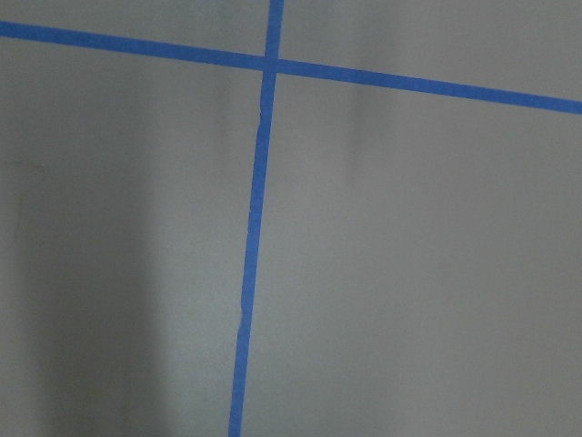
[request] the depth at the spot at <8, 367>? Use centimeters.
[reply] Roughly 31.0 cm from the viewpoint.
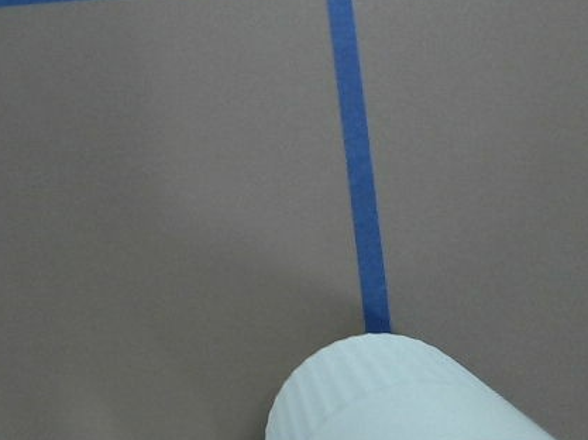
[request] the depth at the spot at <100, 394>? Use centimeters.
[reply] Roughly 23.7 cm from the viewpoint.
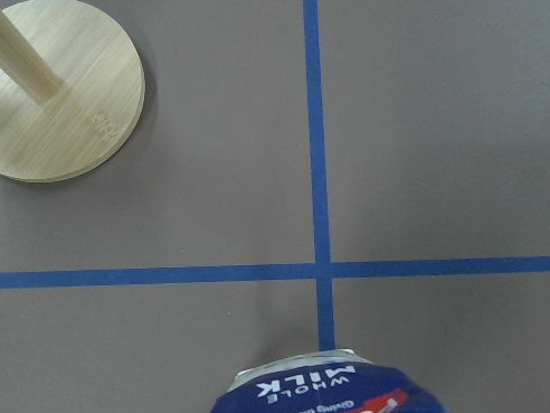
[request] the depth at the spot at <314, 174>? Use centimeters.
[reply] Roughly 34.7 cm from the viewpoint.
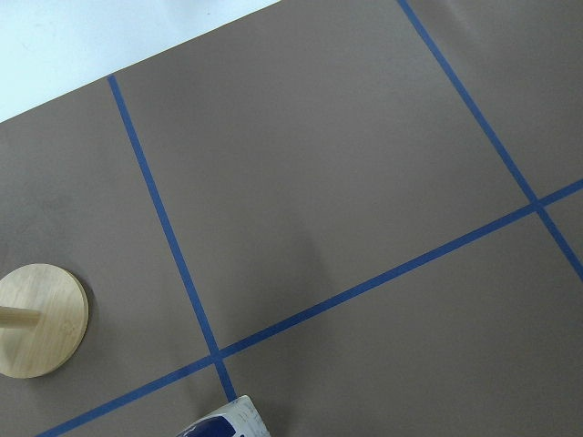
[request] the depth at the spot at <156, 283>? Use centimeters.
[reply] Roughly 49.6 cm from the viewpoint.
